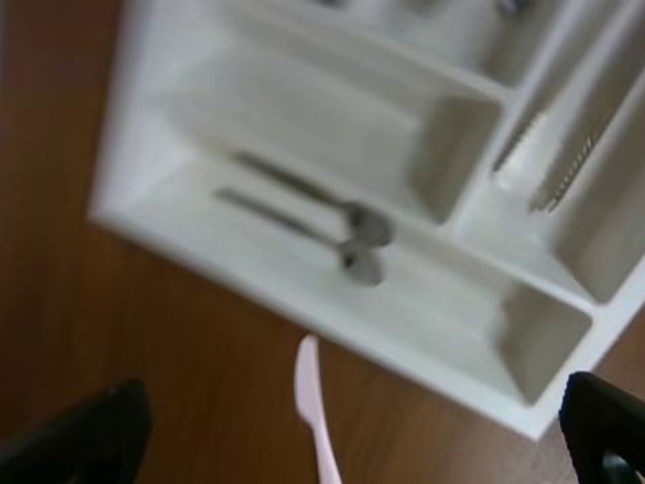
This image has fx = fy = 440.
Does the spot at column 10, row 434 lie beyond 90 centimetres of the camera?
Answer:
No
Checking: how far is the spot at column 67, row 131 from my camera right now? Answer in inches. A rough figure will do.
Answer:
Around 14 inches.
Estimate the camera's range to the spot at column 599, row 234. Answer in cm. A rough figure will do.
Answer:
Approximately 25 centimetres.
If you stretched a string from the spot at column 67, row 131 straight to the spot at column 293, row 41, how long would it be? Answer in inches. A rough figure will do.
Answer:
That's roughly 8 inches.
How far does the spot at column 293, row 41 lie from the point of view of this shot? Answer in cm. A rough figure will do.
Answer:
Estimated at 27 centimetres.
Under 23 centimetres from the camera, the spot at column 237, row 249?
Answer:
No
